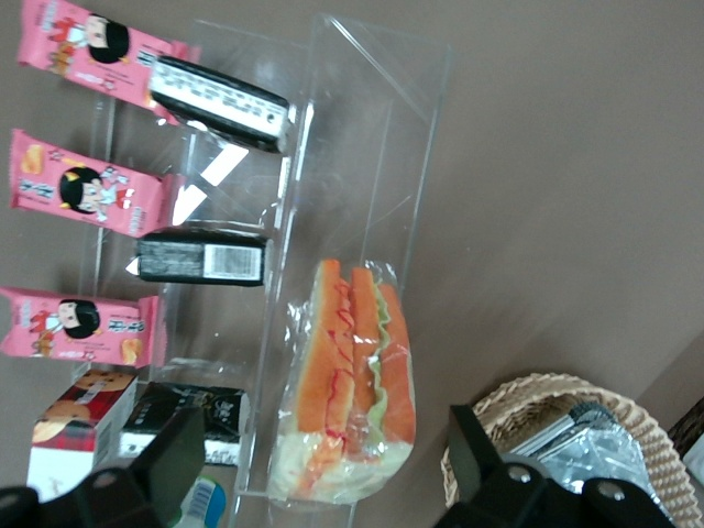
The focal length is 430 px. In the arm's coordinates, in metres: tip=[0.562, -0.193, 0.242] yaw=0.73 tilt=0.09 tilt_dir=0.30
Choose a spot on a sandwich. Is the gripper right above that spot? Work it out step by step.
Sandwich: at (350, 380)
Spot straight below the gripper: (329, 395)
Offset right in the picture ≈ 0.008 m
Offset up in the picture ≈ 0.002 m
Picture right, in the arm's axes = (cos(yaw), sin(yaw)) = (cos(0.73), sin(0.73)) = (0.745, 0.667)
Picture up, in the arm's axes = (-sin(yaw), cos(yaw)) = (-0.667, 0.745)
Move = offset right · picture right + offset up · picture up = 0.008 · (0.745, 0.667) + 0.002 · (-0.667, 0.745) = (0.005, 0.007) m
Target = tip + move = (0.562, -0.193) + (0.005, 0.007) = (0.567, -0.186) m
Length of the move = √(0.005² + 0.007²) = 0.009 m
Lined up (within 0.02 m)? 0.009 < 0.02, so yes
